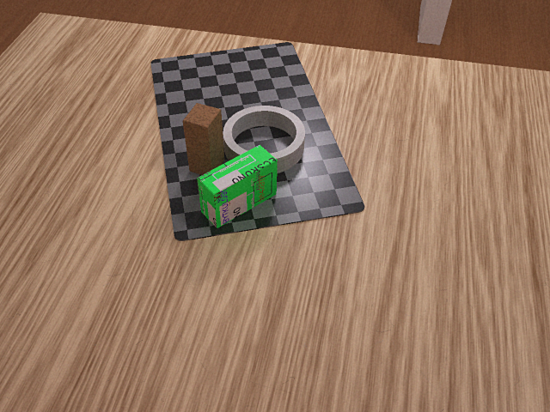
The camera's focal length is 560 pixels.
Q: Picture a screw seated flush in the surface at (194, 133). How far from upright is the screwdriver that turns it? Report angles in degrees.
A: 90 degrees
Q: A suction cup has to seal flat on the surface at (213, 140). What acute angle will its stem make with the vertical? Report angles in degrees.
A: 90 degrees
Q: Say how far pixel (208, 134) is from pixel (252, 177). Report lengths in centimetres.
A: 7 centimeters
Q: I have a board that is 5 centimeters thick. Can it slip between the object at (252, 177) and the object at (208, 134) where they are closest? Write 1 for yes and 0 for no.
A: 0
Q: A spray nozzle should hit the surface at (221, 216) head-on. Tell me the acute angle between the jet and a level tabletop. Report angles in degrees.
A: 0 degrees
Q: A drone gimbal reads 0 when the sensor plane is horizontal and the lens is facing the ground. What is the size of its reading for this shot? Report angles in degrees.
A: 41 degrees
